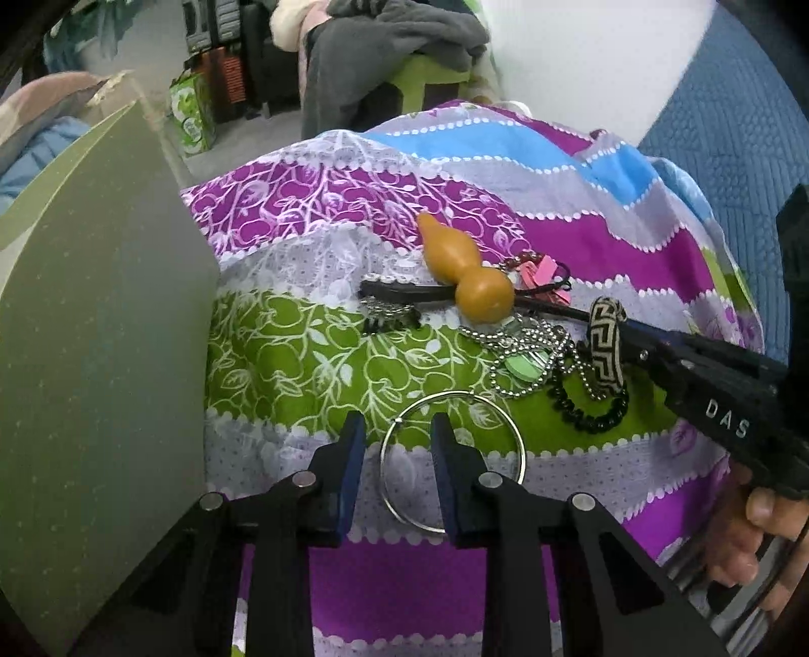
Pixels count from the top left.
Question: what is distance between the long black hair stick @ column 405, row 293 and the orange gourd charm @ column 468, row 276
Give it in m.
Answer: Roughly 0.031 m in a straight line.

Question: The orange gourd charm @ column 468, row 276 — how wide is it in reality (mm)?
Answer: Looks like 24 mm.

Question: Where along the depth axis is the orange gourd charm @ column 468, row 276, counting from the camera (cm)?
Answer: Somewhere near 13.6 cm.

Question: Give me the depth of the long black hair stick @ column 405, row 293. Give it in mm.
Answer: Maybe 148 mm.

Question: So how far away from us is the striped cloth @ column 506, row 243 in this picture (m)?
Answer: I'd estimate 0.188 m.

